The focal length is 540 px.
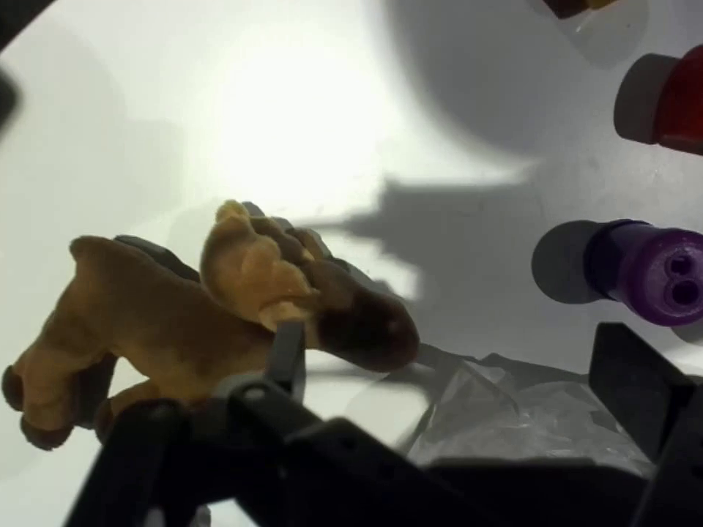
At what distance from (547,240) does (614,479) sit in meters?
0.226

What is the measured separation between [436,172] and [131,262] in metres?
0.169

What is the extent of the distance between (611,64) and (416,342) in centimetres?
17.7

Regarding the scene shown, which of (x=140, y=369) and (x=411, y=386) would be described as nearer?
(x=140, y=369)

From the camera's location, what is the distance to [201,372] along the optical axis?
10.47 inches

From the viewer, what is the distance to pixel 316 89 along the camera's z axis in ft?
0.955

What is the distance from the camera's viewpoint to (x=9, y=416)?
13.41 inches

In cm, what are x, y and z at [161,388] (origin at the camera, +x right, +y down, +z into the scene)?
(-9.8, 6.4, 27.6)

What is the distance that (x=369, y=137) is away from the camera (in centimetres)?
29.5

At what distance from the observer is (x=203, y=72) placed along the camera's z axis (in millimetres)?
292

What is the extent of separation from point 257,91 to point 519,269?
177mm

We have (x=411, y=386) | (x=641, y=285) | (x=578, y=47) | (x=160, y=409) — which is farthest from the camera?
(x=411, y=386)

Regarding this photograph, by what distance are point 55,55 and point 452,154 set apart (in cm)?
22.4

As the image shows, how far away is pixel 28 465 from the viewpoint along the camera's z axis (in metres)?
0.347

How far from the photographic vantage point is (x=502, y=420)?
1.012 ft

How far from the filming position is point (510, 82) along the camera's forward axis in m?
0.285

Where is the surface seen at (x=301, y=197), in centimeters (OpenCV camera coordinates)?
(-2.8, -3.7, 30.4)

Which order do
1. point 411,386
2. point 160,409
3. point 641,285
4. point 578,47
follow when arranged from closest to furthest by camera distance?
1. point 160,409
2. point 641,285
3. point 578,47
4. point 411,386

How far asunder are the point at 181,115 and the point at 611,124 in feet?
0.763

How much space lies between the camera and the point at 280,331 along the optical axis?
14.7 cm

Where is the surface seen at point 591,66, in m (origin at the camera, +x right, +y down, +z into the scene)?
(0.125, -0.103, 0.282)

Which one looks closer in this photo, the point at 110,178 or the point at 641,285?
the point at 641,285
